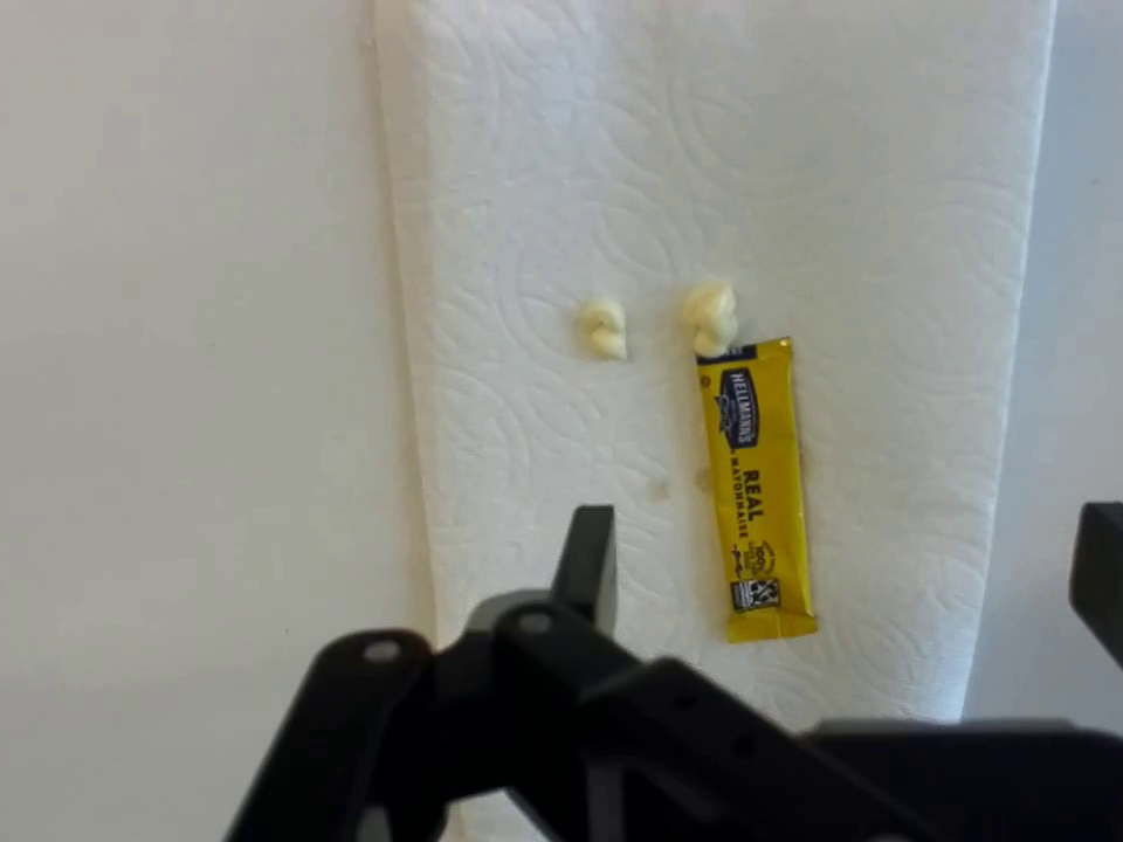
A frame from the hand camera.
Let me know the depth of the folded white paper towel at (860,177).
Answer: 23.3 cm
